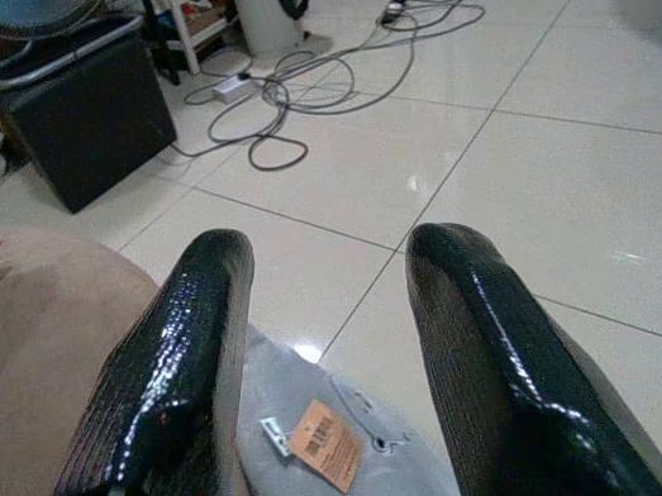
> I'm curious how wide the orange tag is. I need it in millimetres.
47 mm
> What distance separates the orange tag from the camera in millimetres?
351 mm
